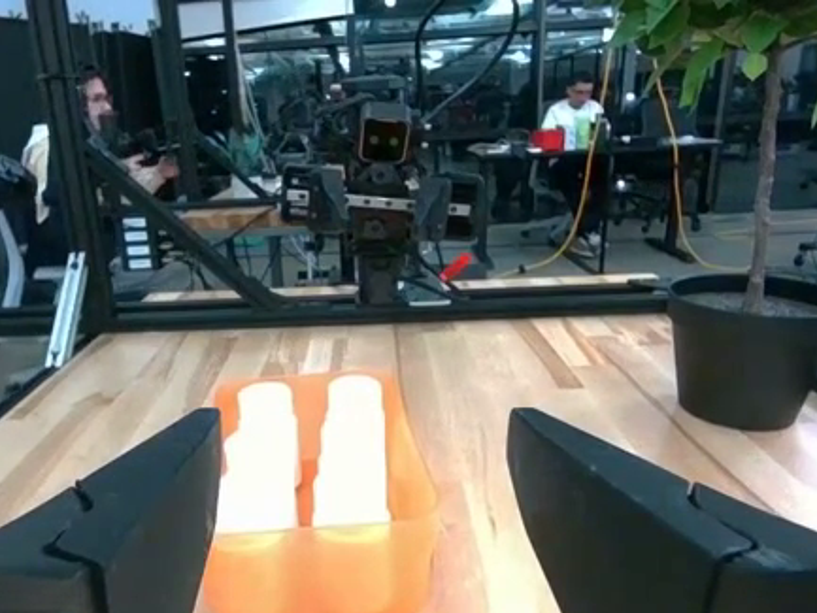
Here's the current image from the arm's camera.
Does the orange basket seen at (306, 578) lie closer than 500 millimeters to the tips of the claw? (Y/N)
Y

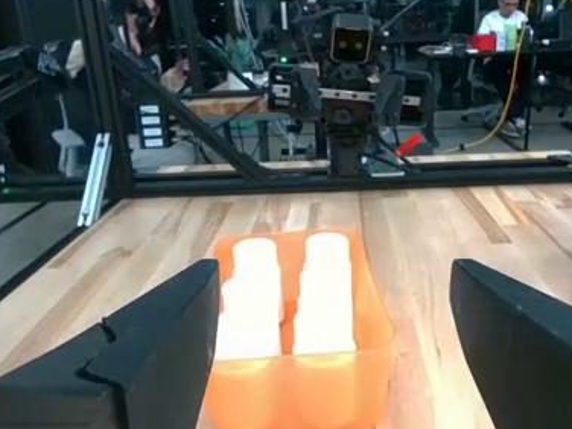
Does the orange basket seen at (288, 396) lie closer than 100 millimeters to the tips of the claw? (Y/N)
N

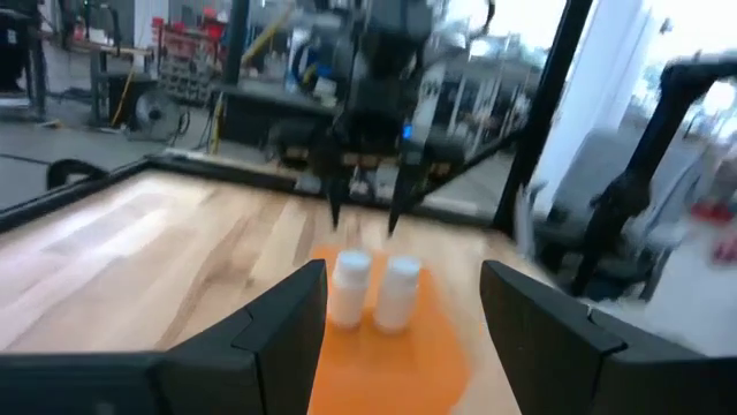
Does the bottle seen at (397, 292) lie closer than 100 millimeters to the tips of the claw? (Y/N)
N

